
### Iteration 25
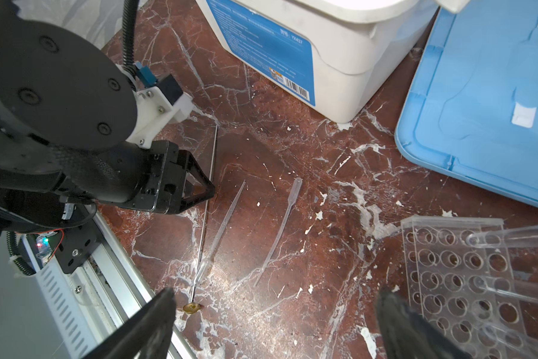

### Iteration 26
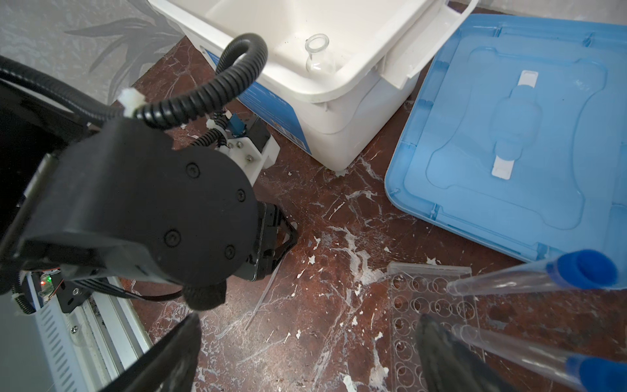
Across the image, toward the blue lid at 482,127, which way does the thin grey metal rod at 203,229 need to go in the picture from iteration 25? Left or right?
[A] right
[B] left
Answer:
[A] right
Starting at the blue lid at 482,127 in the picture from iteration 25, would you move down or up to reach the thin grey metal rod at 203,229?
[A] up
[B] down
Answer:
[B] down
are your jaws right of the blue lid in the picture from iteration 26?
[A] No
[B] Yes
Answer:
[A] No
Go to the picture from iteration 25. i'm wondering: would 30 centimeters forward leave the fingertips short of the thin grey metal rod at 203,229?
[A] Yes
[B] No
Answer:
[B] No
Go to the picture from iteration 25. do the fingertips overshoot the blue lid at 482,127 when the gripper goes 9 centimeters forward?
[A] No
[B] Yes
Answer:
[A] No
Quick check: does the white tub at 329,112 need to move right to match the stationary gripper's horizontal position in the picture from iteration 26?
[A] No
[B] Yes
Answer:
[A] No
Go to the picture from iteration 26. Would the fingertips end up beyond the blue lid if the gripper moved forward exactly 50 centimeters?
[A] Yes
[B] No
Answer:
[A] Yes
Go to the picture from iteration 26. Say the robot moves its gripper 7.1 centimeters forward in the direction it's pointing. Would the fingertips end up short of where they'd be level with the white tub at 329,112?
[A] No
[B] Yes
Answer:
[B] Yes
